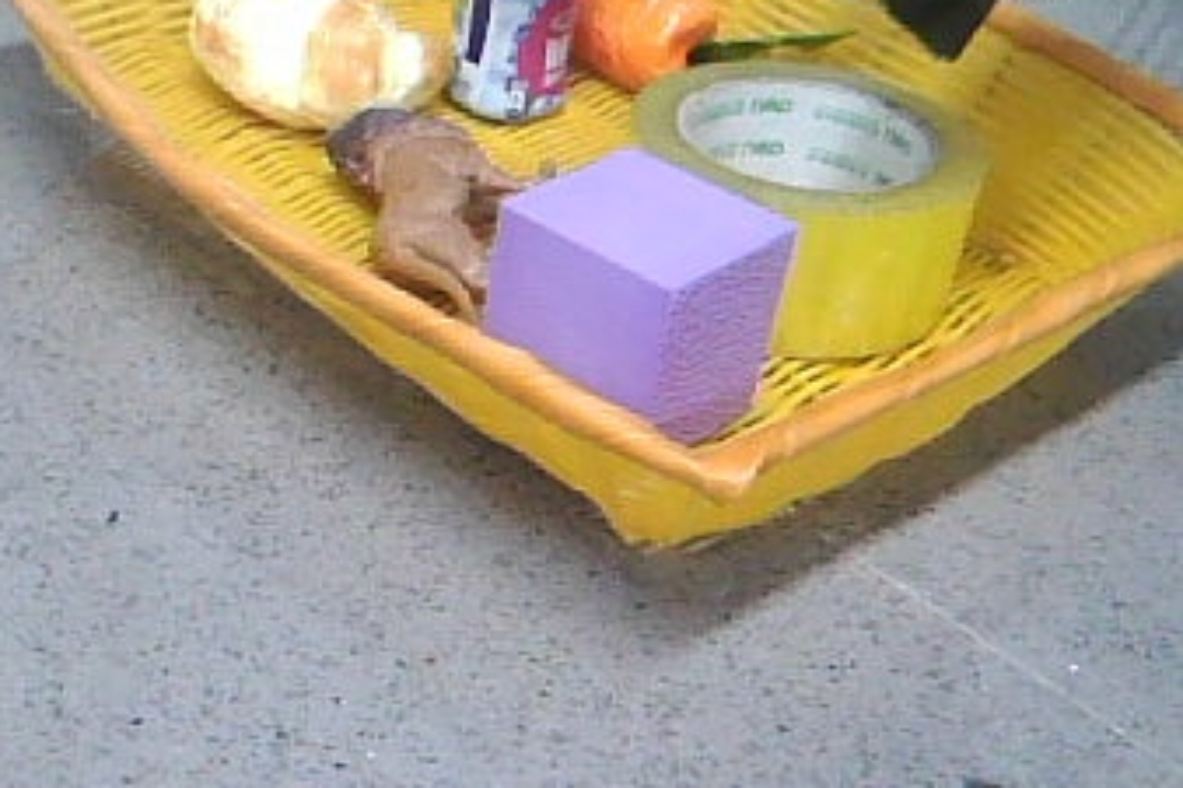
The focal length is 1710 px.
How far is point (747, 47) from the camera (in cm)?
63.5
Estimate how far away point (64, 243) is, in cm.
56.7
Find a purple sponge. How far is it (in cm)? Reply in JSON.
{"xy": [638, 285], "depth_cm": 43.9}
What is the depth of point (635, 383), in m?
0.46
